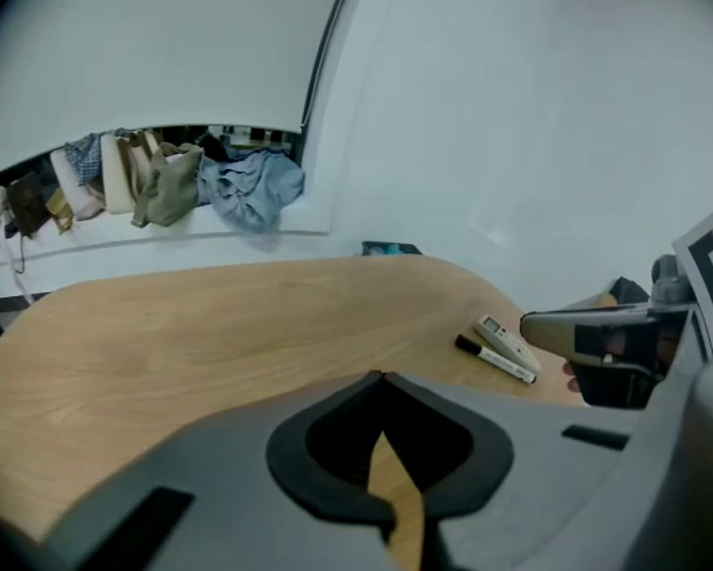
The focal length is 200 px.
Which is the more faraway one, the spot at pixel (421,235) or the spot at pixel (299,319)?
spot at pixel (421,235)
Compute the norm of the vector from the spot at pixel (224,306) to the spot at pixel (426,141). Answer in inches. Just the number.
33.1
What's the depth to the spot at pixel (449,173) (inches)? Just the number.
30.7
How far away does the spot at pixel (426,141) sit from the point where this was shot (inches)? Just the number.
25.4
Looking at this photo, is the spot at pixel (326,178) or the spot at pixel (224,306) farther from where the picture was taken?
spot at pixel (326,178)
